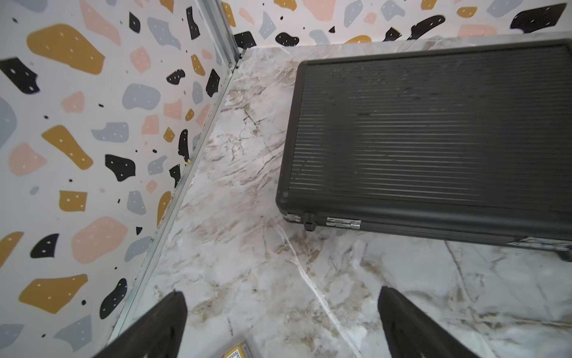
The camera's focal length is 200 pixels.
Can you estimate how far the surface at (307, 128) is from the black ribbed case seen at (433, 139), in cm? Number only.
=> 12.4
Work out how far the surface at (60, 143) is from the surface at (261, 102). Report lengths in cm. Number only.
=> 26.0
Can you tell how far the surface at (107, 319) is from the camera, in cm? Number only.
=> 27.3
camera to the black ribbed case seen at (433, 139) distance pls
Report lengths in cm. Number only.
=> 19.4
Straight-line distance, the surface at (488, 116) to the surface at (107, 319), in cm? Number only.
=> 50.0
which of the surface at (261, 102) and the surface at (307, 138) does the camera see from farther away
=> surface at (261, 102)
